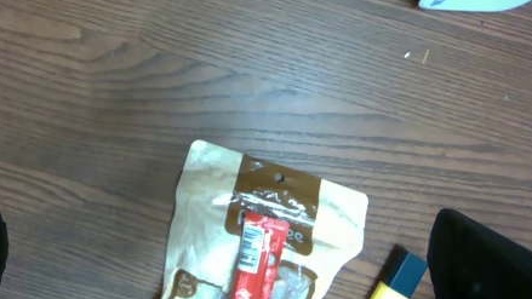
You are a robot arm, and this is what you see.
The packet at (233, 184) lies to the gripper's right.
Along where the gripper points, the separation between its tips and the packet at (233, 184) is 7 inches.
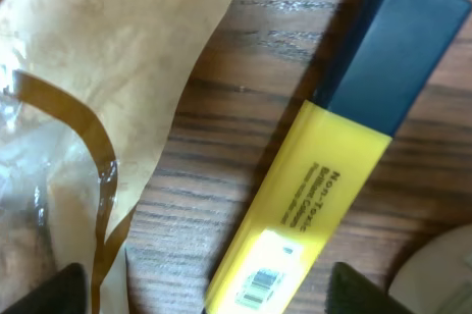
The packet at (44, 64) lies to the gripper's left.
